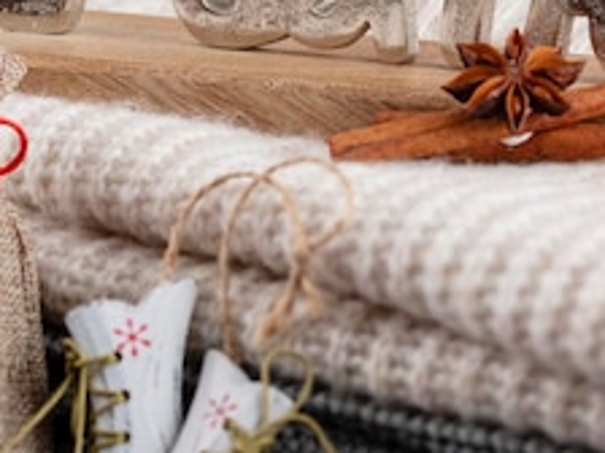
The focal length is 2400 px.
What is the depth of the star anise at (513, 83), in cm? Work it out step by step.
Endpoints: (457, 71), (569, 109)
True size ≈ 3.6 cm
Apparent size = √((569 - 457)² + (109 - 71)²) = 118 px
Depth = focal length × true size / apparent size = 2400 × 3.6 / 118 = 73.2 cm
